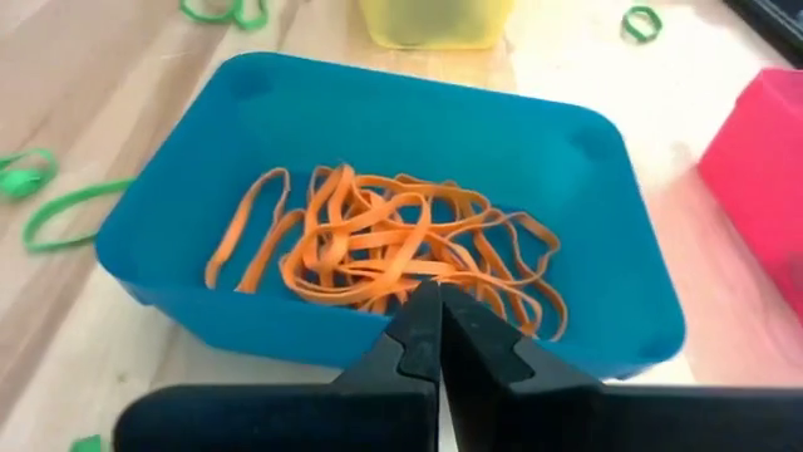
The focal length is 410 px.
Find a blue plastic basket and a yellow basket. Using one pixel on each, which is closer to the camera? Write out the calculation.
Blue plastic basket: pixel (296, 113), depth ~ 21.1 cm
Yellow basket: pixel (410, 24), depth ~ 33.2 cm
Depths: 21.1 < 33.2
Closer: blue plastic basket
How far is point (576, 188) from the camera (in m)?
0.207
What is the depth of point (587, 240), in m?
0.191
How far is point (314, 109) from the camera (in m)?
0.208
